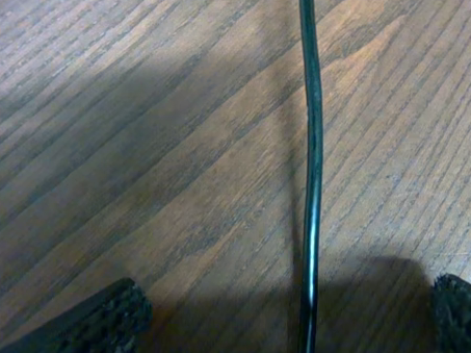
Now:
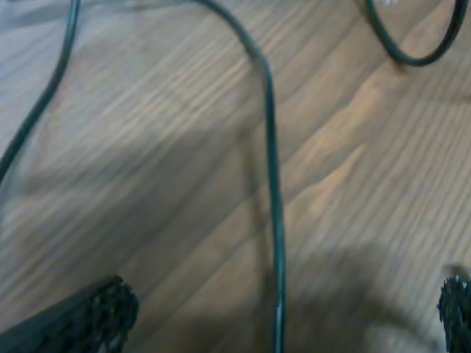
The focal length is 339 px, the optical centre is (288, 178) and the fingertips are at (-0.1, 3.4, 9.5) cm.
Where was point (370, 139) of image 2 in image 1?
[410, 10]
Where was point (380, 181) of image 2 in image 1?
[420, 58]
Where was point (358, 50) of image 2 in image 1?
out of view
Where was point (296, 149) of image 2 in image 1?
[321, 17]
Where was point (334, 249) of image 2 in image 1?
[366, 128]
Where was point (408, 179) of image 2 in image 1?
[453, 57]
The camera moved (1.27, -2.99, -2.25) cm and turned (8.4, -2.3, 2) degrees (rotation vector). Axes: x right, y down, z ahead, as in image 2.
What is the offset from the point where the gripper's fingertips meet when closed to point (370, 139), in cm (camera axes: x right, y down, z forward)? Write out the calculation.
Same point in image 1: (410, 10)
Lens distortion: small
Without the rotation = (410, 10) rotated by (-8.4, 2.3, -2) degrees = (413, 62)
Shift in y = 62 − 139 = -77 px
Pixels from centre = 62 − 178 = -116 px
Depth = (focal length × move down − pixels from centre × move ahead) ÷ shift = (339 × (-2.99) − (-116) × (-2.25)) ÷ (-77) = (-1013.61 − 261) ÷ (-77) = -1274.61 ÷ (-77) = 16.6 cm
Right of the camera = (x − centre x) × depth ÷ focal length = (370 − 288) × 16.6 ÷ 339 = 4.0 cm
Down from the camera = (y − centre y) × depth ÷ focal length = (139 − 178) × 16.6 ÷ 339 = -1.9 cm
Offset = (right, down, depth) − fingertips = (4.0, -1.9, 16.6) − (-0.1, 3.4, 9.5) = (4.1, -5.3, 7.1) cm
Would closing now pinch that exact spot? no
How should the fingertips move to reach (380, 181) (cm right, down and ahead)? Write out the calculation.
Same point in image 1: (420, 58)
Lens distortion: small
Without the rotation = (420, 58) rotated by (-8.4, 2.3, -2) degrees = (427, 106)
Shift in y = 106 − 181 = -75 px
Pixels from centre = 106 − 178 = -72 px
Depth = (focal length × move down − pixels from centre × move ahead) ÷ shift = (339 × (-2.99) − (-72) × (-2.25)) ÷ (-75) = (-1013.61 − 162) ÷ (-75) = -1175.61 ÷ (-75) = 15.7 cm
Right of the camera = (x − centre x) × depth ÷ focal length = (380 − 288) × 15.7 ÷ 339 = 4.3 cm
Down from the camera = (y − centre y) × depth ÷ focal length = (181 − 178) × 15.7 ÷ 339 = 0.1 cm
Offset = (right, down, depth) − fingertips = (4.3, 0.1, 15.7) − (-0.1, 3.4, 9.5) = (4.4, -3.3, 6.2) cm
Would closing now pinch that exact spot? no
